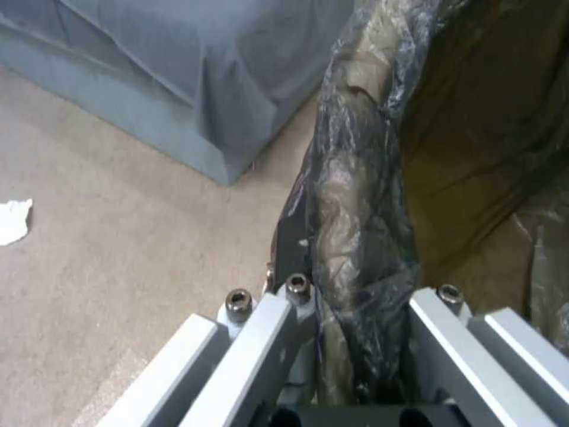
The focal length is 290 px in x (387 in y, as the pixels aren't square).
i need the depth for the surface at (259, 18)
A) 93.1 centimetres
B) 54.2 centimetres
B
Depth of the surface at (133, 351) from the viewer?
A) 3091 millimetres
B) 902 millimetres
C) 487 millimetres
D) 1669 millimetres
C
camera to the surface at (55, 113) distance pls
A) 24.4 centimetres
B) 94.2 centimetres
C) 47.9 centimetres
B
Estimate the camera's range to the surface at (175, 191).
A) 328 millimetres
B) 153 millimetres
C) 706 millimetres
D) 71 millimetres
C
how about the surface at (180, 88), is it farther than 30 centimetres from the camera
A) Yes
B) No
A
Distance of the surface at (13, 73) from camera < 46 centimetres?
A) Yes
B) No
B
